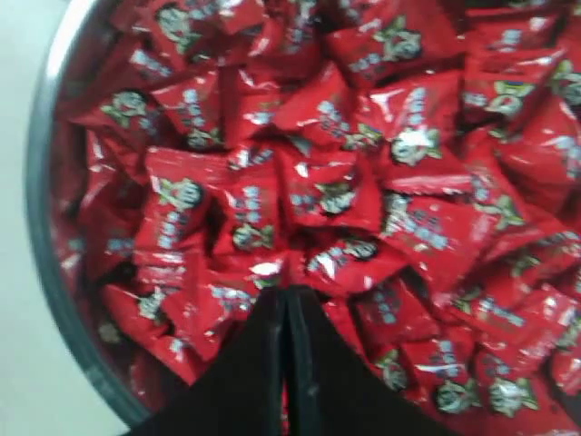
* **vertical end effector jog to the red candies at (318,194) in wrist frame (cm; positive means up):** 2
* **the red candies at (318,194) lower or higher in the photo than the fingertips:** higher
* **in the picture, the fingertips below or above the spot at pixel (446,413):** above
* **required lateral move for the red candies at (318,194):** right
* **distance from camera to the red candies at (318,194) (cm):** 15
